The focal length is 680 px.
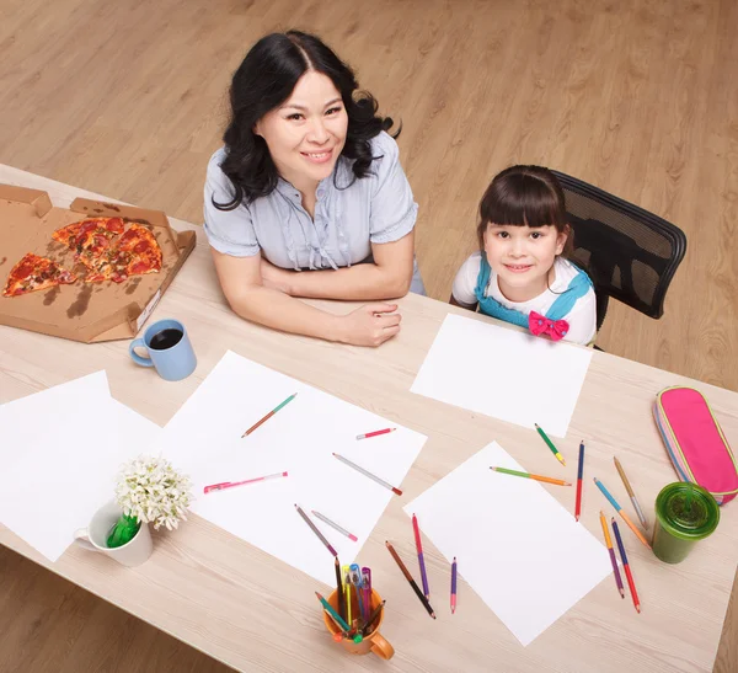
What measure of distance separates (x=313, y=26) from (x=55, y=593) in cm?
315

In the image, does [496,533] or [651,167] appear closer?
[496,533]

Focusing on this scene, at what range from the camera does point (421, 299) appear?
159 cm

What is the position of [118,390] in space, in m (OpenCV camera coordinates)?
(-0.54, 0.12, 1.47)

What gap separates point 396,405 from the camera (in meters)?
1.40

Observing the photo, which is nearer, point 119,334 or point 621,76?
point 119,334

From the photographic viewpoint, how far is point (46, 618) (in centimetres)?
202

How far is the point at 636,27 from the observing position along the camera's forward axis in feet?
12.1

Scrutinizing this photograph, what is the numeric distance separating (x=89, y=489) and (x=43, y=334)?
1.45ft

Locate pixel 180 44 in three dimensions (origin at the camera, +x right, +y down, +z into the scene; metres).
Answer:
(-1.06, -1.63, 3.80)

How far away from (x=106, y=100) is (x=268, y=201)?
2409 millimetres

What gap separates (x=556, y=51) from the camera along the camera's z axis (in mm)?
3590

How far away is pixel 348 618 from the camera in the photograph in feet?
3.46

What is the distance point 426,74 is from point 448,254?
125cm

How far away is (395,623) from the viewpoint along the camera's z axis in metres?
1.12

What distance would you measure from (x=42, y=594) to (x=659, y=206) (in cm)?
270

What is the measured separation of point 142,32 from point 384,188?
300 cm

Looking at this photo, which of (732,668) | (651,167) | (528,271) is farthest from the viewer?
(651,167)

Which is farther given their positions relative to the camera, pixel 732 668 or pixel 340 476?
pixel 732 668

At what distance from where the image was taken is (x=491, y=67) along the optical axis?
11.6 ft

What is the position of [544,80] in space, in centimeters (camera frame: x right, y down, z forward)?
(89, -129, 344)

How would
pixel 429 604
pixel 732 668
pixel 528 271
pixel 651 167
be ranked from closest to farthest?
1. pixel 429 604
2. pixel 528 271
3. pixel 732 668
4. pixel 651 167

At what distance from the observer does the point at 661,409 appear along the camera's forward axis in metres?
1.32
